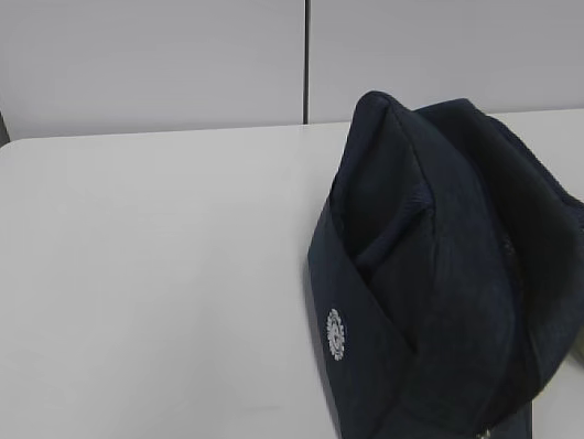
1. Estimate the camera's range to the small round white logo. (Unit: inches)
roughly 13.6 inches
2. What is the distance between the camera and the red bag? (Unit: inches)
No red bag in view, so I can't say.
